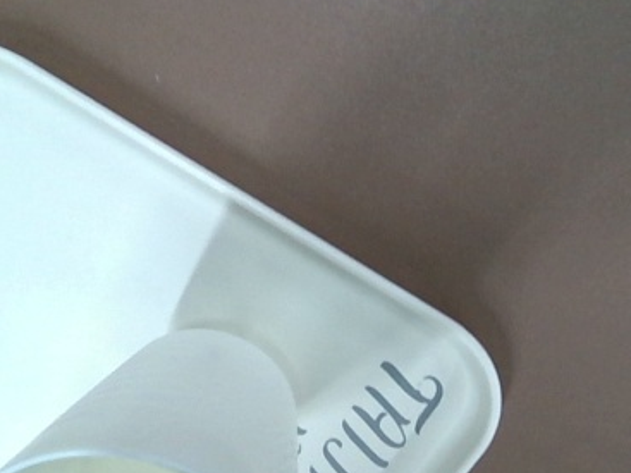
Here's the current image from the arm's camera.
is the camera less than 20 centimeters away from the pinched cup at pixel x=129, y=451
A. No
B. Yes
B
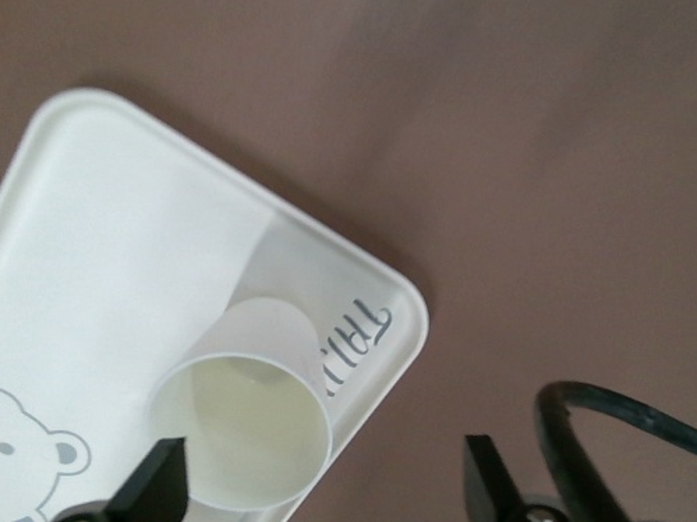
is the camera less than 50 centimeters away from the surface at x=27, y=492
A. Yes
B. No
A
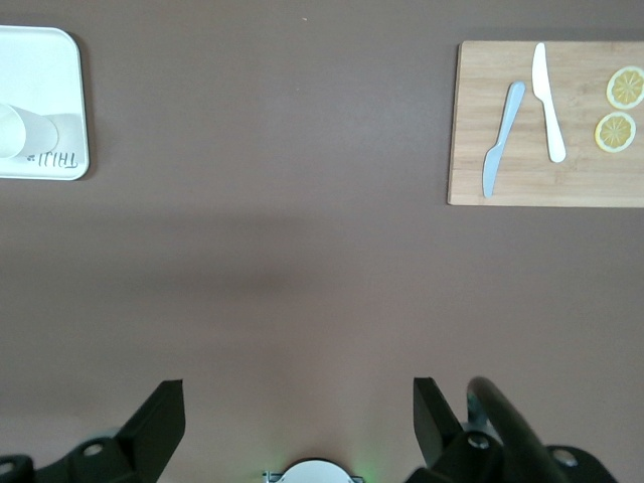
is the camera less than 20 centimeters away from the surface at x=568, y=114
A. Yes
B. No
B
